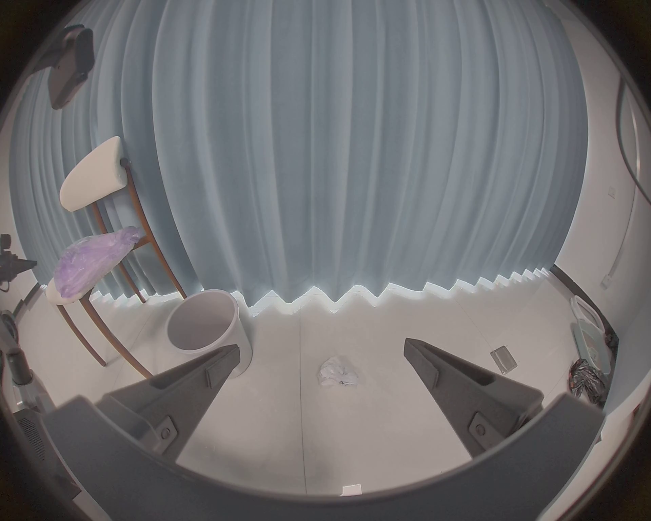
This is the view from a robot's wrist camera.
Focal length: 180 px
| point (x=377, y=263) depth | 714 mm. |
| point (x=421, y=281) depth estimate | 765 mm. |
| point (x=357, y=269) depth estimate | 758 mm. |
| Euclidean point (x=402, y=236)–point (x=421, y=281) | 272 mm. |
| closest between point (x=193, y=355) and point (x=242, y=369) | Point (x=193, y=355). |
